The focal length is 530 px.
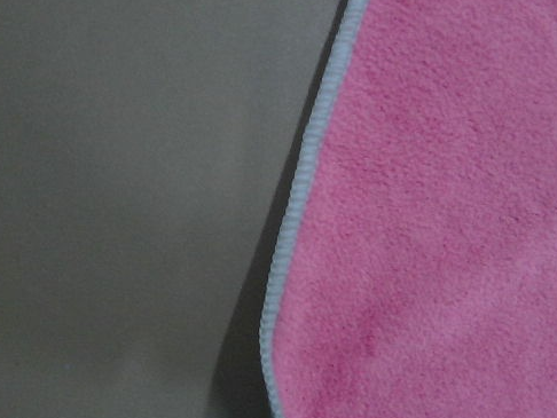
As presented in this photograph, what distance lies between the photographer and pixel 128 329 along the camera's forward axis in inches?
6.17

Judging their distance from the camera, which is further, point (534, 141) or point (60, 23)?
point (534, 141)

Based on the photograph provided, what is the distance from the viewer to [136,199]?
156 millimetres

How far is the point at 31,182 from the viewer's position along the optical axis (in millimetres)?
146

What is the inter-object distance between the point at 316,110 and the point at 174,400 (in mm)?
101

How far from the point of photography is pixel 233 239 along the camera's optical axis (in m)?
0.166

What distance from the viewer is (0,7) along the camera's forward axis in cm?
14.1

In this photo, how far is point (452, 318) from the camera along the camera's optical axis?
0.190 metres

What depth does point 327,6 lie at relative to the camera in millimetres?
173

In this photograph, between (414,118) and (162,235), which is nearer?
(162,235)

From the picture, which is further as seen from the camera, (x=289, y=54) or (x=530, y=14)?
(x=530, y=14)

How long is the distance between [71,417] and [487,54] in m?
0.183

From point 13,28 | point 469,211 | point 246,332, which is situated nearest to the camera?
point 13,28

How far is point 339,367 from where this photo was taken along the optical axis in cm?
17.5

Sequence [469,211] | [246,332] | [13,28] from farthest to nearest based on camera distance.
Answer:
[469,211] > [246,332] > [13,28]

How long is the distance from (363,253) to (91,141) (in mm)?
93

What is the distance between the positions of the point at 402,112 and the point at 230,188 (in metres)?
0.065

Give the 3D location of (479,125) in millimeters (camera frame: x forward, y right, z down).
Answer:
(193, 72, -30)

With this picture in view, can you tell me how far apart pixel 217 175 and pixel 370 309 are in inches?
2.69

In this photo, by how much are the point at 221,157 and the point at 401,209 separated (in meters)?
0.064

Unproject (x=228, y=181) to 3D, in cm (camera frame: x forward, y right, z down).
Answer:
(16.5, -1.6, -0.9)

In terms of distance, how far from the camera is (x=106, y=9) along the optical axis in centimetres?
15.0

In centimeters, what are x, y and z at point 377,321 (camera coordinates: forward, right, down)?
(18.0, 3.3, 3.8)
